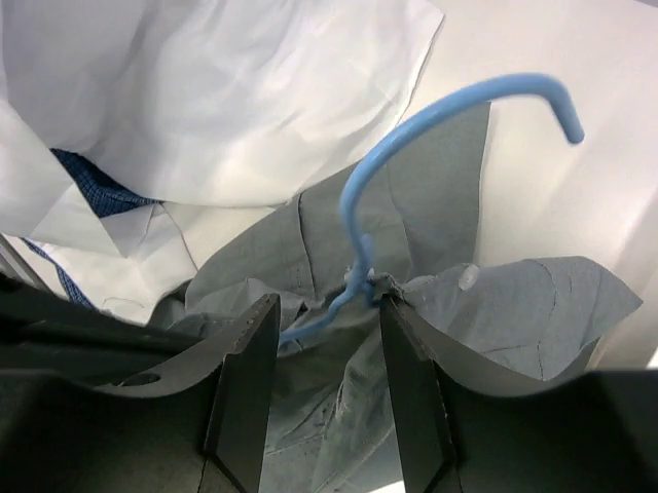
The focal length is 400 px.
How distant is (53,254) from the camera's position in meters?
0.533

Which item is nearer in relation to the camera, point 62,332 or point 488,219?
point 62,332

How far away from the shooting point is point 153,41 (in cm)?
50.9

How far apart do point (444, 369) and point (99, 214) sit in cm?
58.7

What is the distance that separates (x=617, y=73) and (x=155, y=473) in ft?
1.815

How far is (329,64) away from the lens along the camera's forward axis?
48.7 cm

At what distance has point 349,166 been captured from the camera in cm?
47.4

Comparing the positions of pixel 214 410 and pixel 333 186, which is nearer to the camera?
pixel 214 410

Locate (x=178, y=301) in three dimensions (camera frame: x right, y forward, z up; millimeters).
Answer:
(-188, 487, -61)

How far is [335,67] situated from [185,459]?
0.495 m

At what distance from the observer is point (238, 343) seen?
0.097 metres

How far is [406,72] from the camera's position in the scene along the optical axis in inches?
18.99

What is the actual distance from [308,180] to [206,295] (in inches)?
6.92

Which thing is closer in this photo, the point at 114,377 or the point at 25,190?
the point at 114,377

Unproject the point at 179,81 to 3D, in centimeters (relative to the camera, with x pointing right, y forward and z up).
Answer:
(-19.6, 51.0, 21.6)

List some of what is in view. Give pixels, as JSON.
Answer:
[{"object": "light blue hanger", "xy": [350, 199]}]

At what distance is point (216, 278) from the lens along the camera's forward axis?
0.456 metres

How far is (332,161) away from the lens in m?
0.475
